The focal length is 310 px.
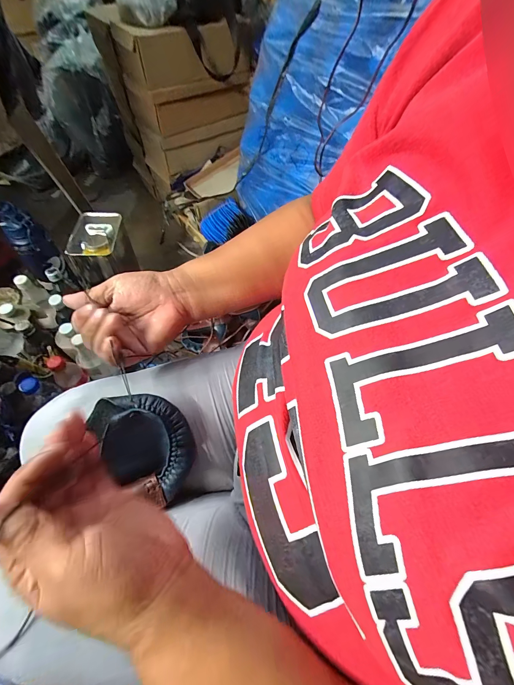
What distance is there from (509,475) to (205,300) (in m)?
0.281

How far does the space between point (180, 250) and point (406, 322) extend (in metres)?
1.014

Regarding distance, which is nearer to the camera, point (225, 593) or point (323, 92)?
point (225, 593)

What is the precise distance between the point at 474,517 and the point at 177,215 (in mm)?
1045

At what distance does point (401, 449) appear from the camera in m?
0.126

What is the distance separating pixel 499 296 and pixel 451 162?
69 mm

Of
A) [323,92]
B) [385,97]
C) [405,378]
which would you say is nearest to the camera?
[405,378]

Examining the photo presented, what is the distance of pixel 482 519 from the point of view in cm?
10.4

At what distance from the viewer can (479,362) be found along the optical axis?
0.412ft

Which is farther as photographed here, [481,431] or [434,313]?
[434,313]

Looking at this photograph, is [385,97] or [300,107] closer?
[385,97]

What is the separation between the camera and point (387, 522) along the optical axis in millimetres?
120

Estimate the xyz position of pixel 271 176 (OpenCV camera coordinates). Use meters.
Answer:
(0.032, -0.365, 0.678)

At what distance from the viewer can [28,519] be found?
0.530 ft

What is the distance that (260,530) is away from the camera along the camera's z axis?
21.0cm

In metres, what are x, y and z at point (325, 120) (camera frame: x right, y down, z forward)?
(0.121, -0.390, 0.540)

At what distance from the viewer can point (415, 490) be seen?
0.117 metres

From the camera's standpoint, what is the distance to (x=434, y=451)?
4.72 inches

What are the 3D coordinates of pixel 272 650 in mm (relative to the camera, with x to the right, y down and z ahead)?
(9, 170, 170)

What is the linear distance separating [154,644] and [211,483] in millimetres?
189

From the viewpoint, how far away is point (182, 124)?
85.9cm

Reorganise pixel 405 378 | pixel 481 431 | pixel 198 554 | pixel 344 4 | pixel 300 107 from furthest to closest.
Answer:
pixel 300 107
pixel 344 4
pixel 198 554
pixel 405 378
pixel 481 431

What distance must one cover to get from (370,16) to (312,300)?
0.509 metres
